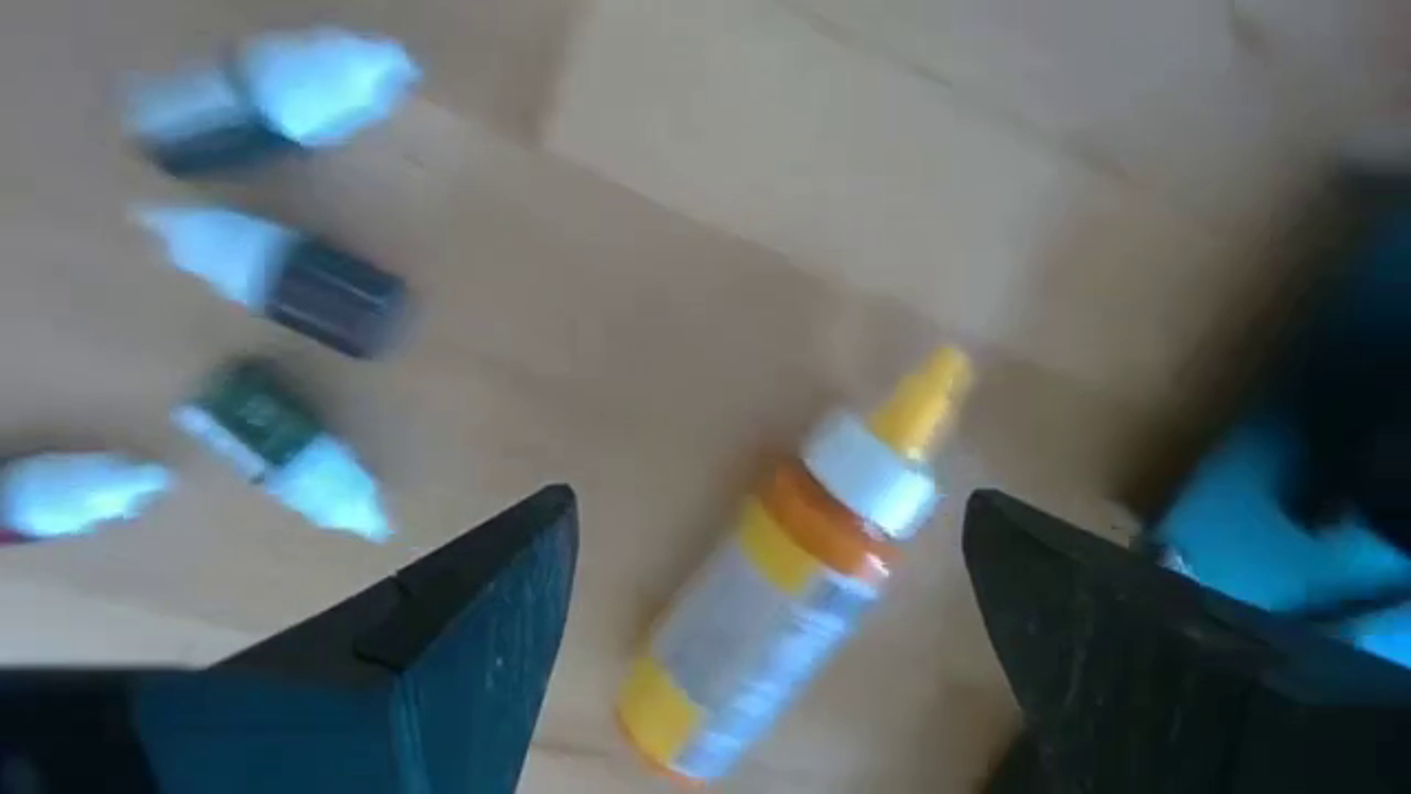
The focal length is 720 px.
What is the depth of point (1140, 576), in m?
0.07
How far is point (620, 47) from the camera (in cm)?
14.3
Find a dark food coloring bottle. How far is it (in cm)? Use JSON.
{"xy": [248, 417], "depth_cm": 14.8}
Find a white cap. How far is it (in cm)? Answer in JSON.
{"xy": [71, 488], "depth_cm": 15.3}
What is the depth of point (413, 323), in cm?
16.0
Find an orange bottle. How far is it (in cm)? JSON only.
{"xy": [757, 625], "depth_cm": 15.6}
